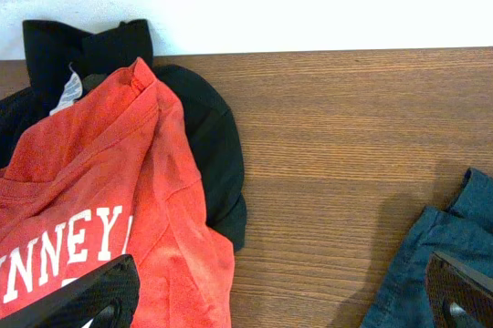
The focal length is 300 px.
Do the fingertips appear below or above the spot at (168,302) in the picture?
Above.
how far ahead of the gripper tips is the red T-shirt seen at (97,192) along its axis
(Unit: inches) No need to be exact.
Approximately 5 in.
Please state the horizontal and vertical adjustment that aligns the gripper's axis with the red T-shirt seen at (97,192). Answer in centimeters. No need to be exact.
15 cm left; 6 cm down.
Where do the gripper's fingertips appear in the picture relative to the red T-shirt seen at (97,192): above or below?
Below.
